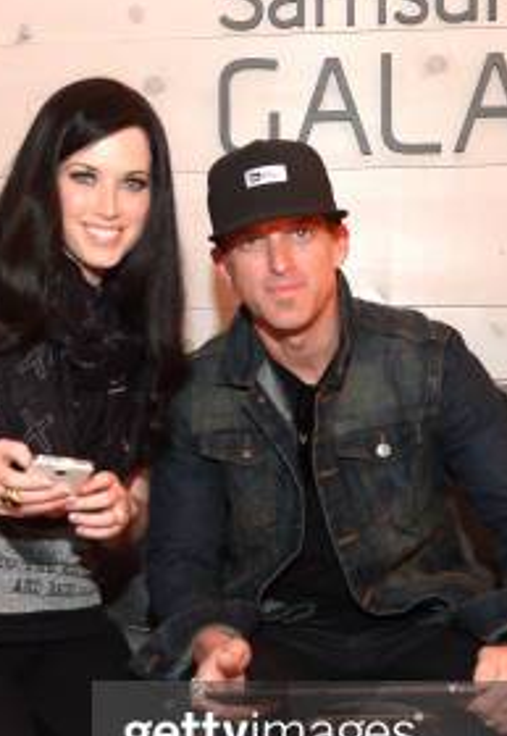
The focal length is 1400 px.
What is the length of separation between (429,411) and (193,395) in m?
0.34

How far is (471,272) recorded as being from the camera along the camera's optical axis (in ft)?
9.31

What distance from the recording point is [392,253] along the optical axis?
2843 millimetres

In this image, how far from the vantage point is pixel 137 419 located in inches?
79.7

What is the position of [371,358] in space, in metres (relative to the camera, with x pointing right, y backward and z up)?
(0.17, -2.05, 0.01)

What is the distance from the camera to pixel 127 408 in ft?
6.62

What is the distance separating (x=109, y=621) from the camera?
1965mm

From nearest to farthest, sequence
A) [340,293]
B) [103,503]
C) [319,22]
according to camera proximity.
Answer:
[103,503] → [340,293] → [319,22]

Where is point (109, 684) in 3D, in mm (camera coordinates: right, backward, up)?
(-190, -1809, -417)

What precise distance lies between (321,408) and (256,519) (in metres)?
0.19

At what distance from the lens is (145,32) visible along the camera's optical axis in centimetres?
286

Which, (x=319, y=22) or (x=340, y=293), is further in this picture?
(x=319, y=22)

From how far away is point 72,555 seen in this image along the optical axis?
1921mm

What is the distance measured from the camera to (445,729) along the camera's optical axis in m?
1.86

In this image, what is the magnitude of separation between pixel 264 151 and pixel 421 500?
548mm

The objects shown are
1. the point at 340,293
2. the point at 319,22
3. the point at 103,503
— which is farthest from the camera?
the point at 319,22

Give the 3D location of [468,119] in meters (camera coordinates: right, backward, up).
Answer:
(0.42, -2.81, 0.48)

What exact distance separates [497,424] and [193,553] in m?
0.48

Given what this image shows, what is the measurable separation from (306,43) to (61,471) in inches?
55.8

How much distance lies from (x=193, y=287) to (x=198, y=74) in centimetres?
42

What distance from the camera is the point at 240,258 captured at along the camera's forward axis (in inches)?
78.6

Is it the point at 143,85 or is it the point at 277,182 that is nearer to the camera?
the point at 277,182

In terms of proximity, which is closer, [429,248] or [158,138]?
[158,138]
